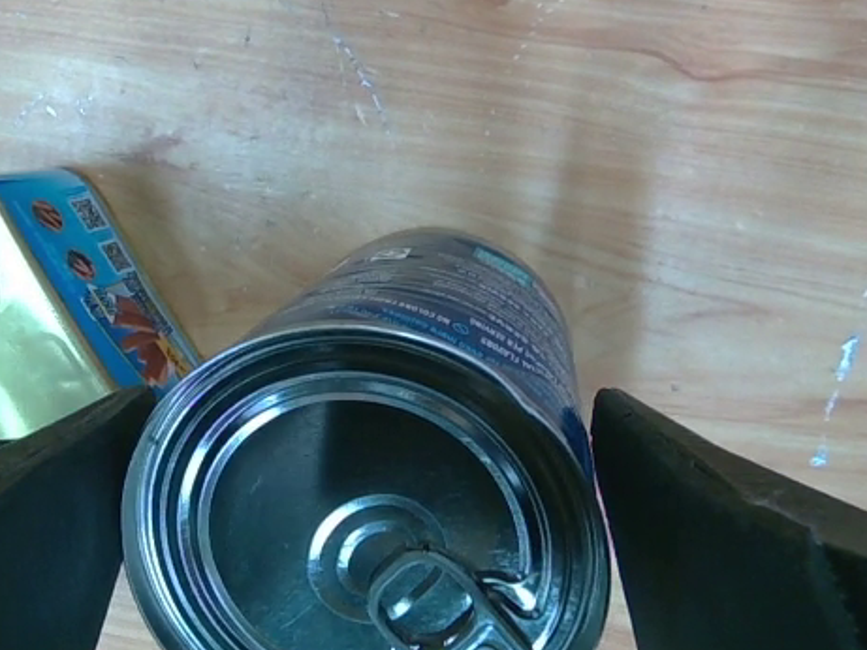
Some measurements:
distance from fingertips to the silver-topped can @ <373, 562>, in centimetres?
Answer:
~3 centimetres
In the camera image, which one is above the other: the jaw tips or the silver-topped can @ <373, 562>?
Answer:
the jaw tips
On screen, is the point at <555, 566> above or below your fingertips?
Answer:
below
